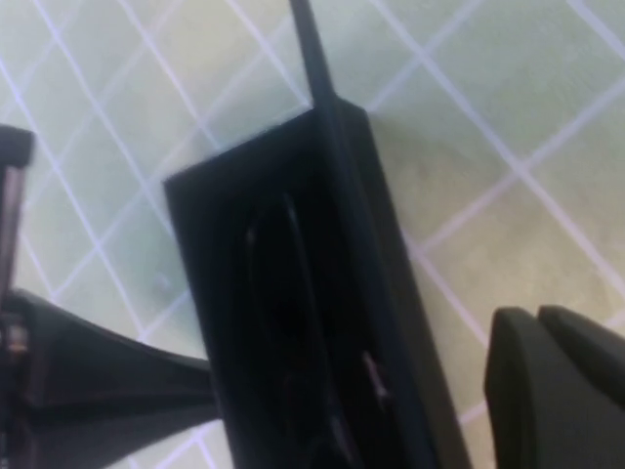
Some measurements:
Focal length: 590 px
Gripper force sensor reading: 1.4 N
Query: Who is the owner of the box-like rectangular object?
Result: The photo cannot show this.
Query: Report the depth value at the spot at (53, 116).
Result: 327mm
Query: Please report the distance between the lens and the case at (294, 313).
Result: 196mm
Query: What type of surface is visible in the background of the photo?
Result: A tiled surface.
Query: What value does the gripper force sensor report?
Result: The gripper force sensor reports 1.4 N.
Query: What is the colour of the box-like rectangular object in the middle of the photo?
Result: The box-like rectangular object is black.
